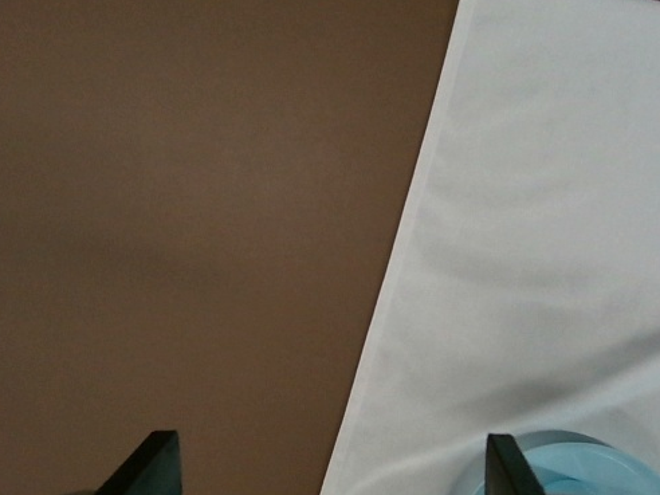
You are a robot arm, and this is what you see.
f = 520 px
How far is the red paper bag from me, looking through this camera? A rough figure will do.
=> This photo doesn't show any red paper bag.
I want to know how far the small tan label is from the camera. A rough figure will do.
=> The camera can't see the small tan label from here.
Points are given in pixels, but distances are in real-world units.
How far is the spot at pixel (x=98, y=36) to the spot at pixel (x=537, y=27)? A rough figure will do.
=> Just about 352 millimetres.
